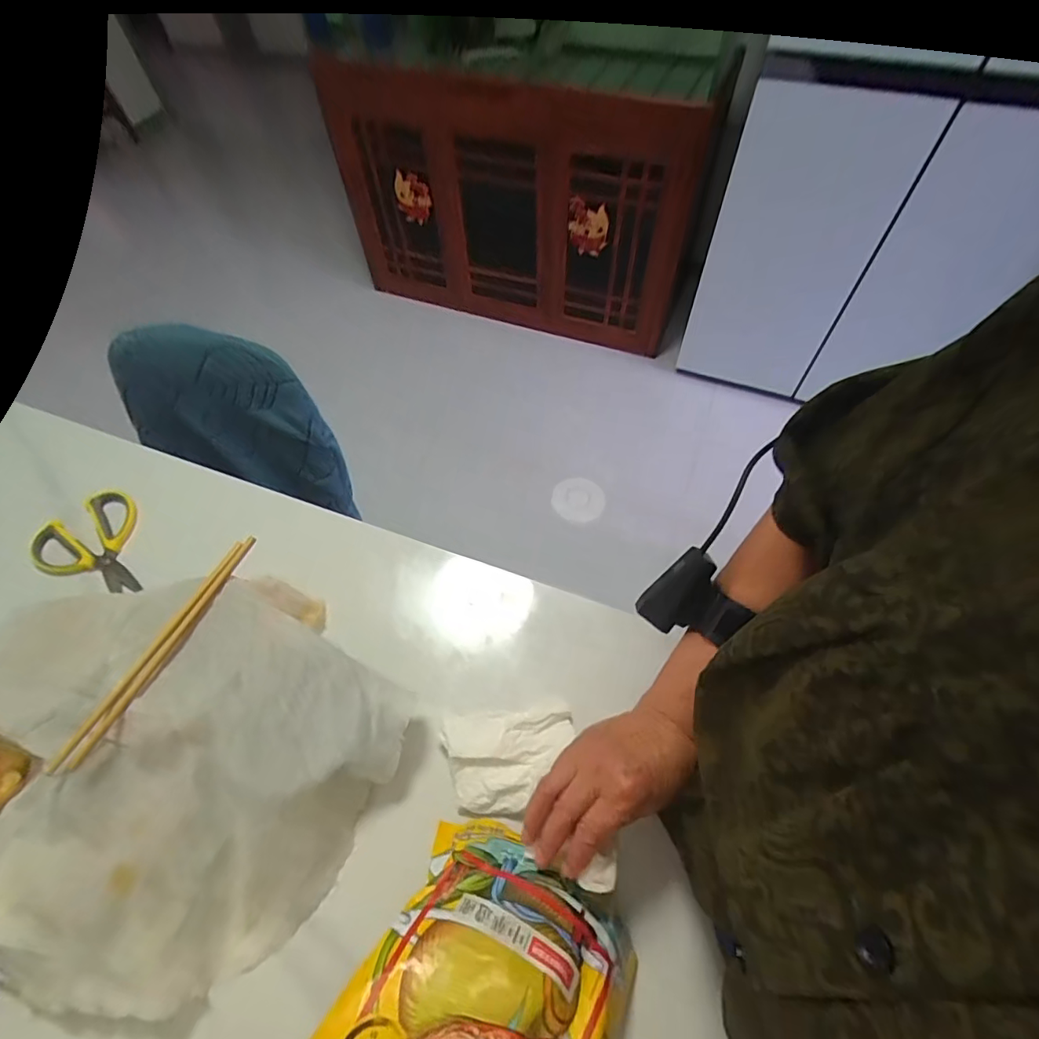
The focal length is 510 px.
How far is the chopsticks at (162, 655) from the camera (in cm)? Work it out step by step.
Edges: (255, 540), (56, 775)
Physical size ~ 28.7 cm
Apparent size = sqrt((255 - 56)**2 + (775 - 540)**2) = 308 px
Depth = focal length * physical size / apparent size = 510 * 28.7 / 308 = 47.5 cm
